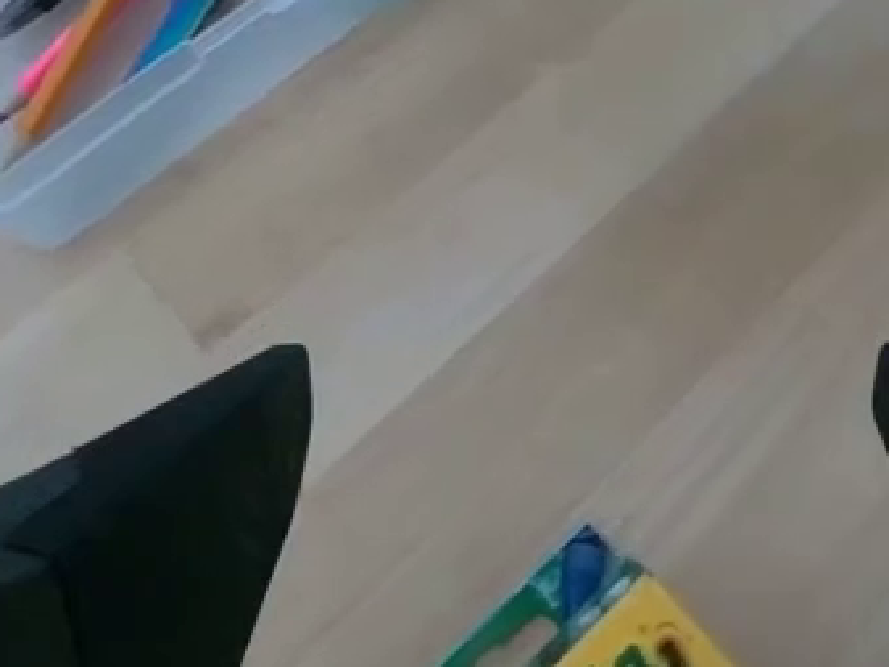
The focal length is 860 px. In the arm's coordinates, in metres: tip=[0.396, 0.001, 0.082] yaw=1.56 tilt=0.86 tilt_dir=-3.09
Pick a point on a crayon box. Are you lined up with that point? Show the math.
Crayon box: at (592, 649)
Going straight down, the gripper lands at: (596, 524)
Gap right in the image ≈ -0.002 m
Gap up in the image ≈ -0.027 m
Image right, in the arm's axes = (cos(yaw), sin(yaw)) = (cos(1.56), sin(1.56)) = (0.011, 1.000)
Image up, in the arm's axes = (-sin(yaw), cos(yaw)) = (-1.000, 0.011)
Move = gap right * image right + gap up * image up = -0.002 * (0.011, 1.000) + (-0.027) * (-1.000, 0.011) = (0.027, -0.002) m
New position = tip + move = (0.396, 0.001) + (0.027, -0.002) = (0.423, -0.001) m
Distance to move = sqrt(0.027^2 + (-0.002)^2) = 0.027 m
Lined up (within 0.02 m)? 0.027 >= 0.02, so no
